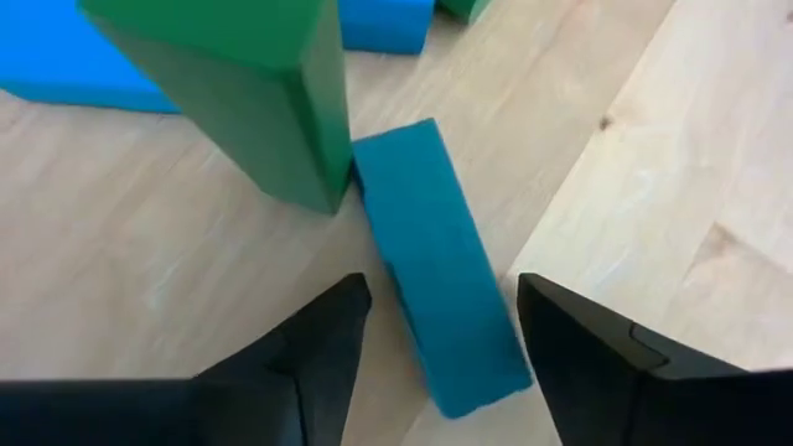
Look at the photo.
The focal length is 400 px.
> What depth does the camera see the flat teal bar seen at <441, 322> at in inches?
Around 3.5 inches.
